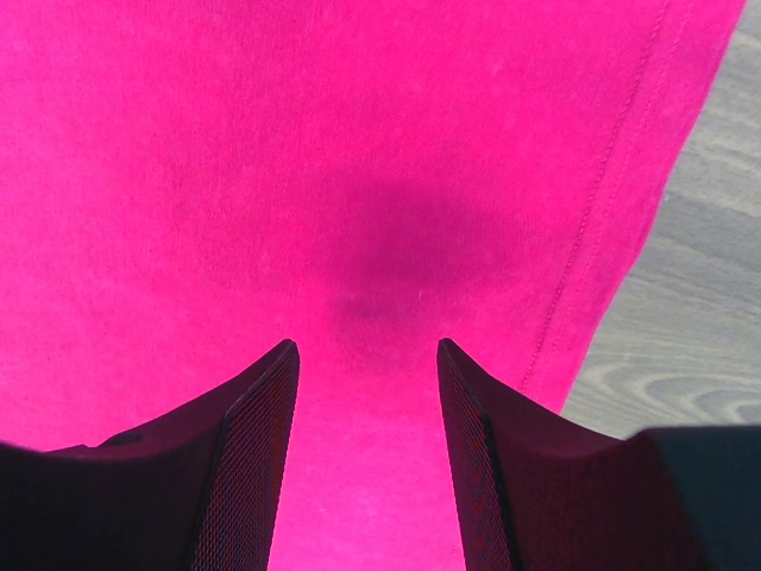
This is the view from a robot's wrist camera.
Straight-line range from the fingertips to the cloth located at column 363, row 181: 5 cm.
